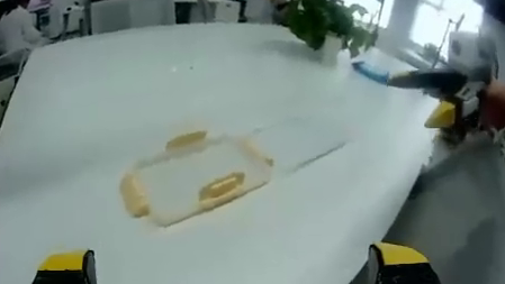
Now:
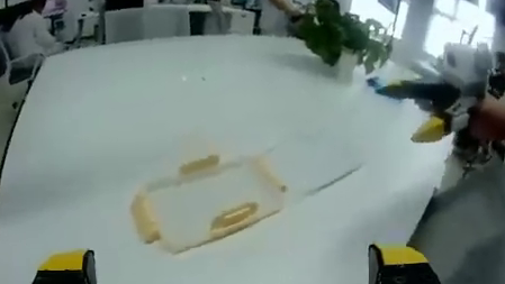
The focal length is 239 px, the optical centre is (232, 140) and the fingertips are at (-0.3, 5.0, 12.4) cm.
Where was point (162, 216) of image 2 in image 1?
[150, 191]
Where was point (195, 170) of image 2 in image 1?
[181, 144]
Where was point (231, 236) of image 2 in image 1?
[219, 208]
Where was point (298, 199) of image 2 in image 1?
[286, 174]
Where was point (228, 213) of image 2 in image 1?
[215, 183]
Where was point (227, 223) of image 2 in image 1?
[215, 194]
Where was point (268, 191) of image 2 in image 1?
[254, 164]
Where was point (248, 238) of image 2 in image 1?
[236, 211]
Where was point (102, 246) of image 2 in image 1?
[93, 224]
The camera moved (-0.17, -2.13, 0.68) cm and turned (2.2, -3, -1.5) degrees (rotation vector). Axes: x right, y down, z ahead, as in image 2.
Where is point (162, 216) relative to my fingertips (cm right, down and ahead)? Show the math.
Same point in image 1: (150, 191)
Lens distortion: too large to triangulate
Estimated depth ≈ 27.7 cm
Right of the camera ≈ -8.7 cm
Down from the camera ≈ 9.4 cm
Offset = (right, down, depth) - fingertips = (-8.7, 9.4, 27.7) - (-0.3, 5.0, 12.4) = (-8.4, 4.4, 15.3) cm
Between the fingers? no
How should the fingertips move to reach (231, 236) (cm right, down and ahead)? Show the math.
Same point in image 1: (219, 208)
Lens distortion: too large to triangulate
Estimated depth ≈ 26.9 cm
Right of the camera ≈ -0.2 cm
Down from the camera ≈ 11.4 cm
Offset = (right, down, depth) - fingertips = (-0.2, 11.4, 26.9) - (-0.3, 5.0, 12.4) = (0.1, 6.4, 14.5) cm
Between the fingers? no
